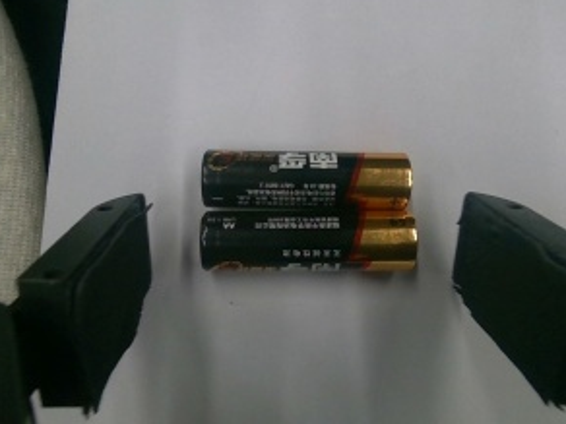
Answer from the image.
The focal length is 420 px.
Longest side of the battery seen at column 252, row 179 — how long? Round it.
2 inches.
What's the camera's distance to the battery seen at column 252, row 179? Round it.
4 inches.
In this image, is the battery seen at column 252, row 179 narrower than 1.1 inches?
Yes.
